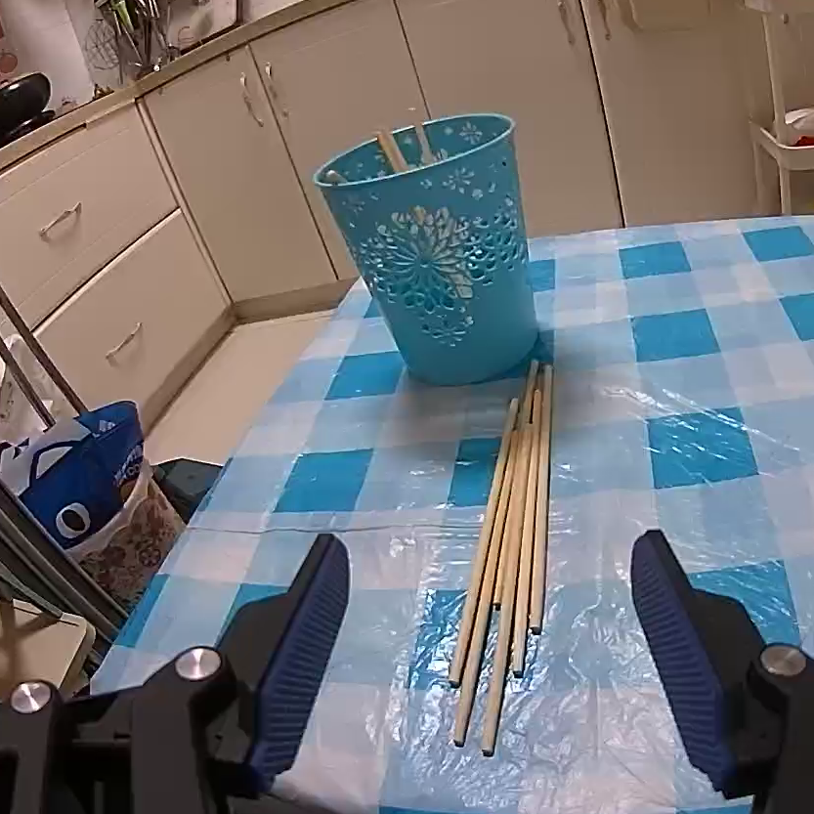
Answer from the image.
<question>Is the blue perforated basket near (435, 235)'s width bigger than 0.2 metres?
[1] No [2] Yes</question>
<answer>[1] No</answer>
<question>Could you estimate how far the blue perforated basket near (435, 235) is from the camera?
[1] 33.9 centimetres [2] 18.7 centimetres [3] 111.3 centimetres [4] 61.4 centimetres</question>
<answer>[1] 33.9 centimetres</answer>
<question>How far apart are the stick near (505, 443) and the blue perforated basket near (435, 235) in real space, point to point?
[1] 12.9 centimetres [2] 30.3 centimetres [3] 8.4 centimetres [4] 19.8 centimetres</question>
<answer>[1] 12.9 centimetres</answer>
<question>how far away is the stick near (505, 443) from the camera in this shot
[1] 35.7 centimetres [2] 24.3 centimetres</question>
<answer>[1] 35.7 centimetres</answer>
